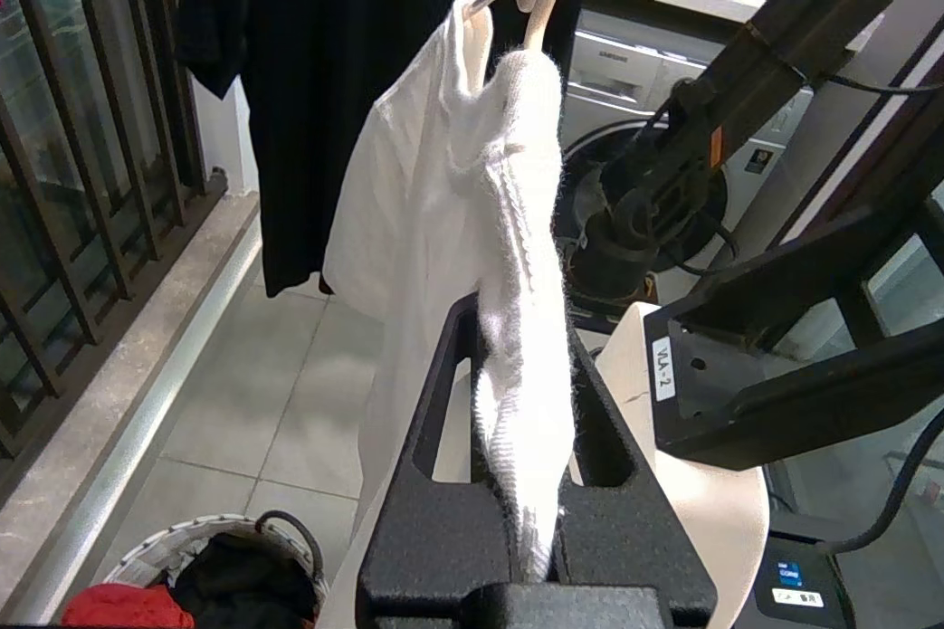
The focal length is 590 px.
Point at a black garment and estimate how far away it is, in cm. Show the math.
Position in the image: (244, 589)
Edges: (175, 584), (311, 584)
Apparent size = 311 - 175 = 136 px
Actual size: about 21.1 cm
Depth = focal length * actual size / apparent size = 590 * 21.1 / 136 = 91.5 cm
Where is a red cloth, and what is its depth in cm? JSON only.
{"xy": [111, 605], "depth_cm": 80.4}
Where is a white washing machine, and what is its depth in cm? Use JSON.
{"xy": [634, 57], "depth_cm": 126.6}
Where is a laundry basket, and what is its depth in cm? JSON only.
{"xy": [167, 550], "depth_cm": 92.9}
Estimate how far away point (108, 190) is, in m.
1.150
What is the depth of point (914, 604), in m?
1.283
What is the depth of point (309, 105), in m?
0.815
